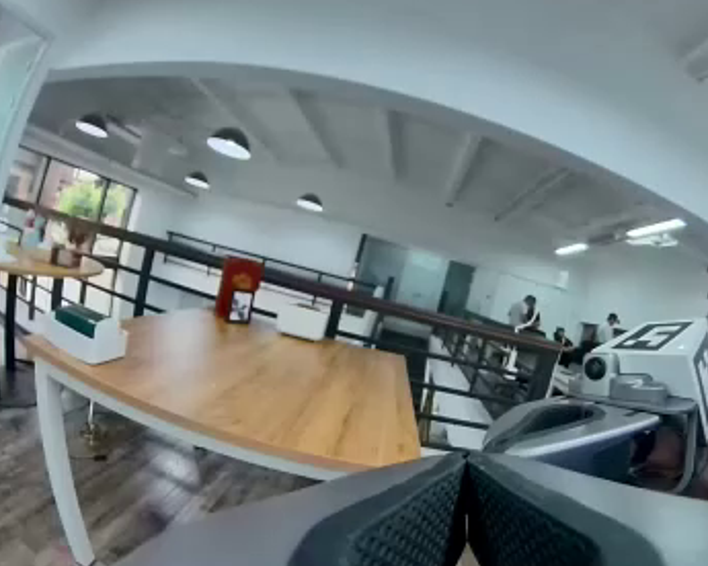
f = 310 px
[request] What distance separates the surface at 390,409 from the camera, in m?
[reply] ~0.833 metres.
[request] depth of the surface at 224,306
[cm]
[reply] ~144.3 centimetres.
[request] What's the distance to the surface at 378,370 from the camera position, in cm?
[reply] ~119.6 centimetres.
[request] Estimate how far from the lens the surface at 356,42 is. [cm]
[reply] ~176.1 centimetres.
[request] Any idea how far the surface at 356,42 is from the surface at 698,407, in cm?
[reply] ~232.3 centimetres.
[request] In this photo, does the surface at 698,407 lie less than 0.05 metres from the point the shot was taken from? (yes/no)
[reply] No.
